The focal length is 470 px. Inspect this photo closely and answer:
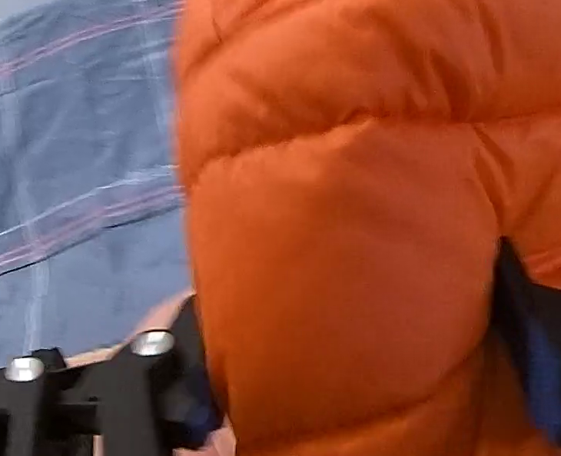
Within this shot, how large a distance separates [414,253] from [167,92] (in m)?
0.81

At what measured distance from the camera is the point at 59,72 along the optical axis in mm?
797

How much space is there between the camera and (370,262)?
8.7 cm

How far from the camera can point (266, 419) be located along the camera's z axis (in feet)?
0.31

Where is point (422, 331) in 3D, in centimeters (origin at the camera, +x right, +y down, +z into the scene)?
(2.7, 2.1, 9.1)

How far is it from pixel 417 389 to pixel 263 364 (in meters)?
0.03

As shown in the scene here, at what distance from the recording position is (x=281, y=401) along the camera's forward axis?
3.60 inches

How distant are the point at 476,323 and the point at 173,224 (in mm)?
733

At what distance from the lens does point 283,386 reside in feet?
0.30

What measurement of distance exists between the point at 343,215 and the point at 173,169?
2.503ft

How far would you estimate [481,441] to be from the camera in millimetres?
96

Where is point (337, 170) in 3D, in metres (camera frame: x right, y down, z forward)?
(0.010, -0.010, 0.085)

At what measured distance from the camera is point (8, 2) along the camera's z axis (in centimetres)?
81.8

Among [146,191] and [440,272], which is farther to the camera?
[146,191]

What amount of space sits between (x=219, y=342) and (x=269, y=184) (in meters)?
0.03

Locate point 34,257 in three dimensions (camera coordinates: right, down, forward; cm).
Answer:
(-45.2, 7.4, 78.6)

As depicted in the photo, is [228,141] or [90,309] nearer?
[228,141]

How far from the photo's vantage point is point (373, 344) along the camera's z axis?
89 millimetres

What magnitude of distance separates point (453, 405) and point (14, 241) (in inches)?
34.37

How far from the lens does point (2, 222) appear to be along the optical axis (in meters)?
0.78

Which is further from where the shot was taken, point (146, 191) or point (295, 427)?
point (146, 191)
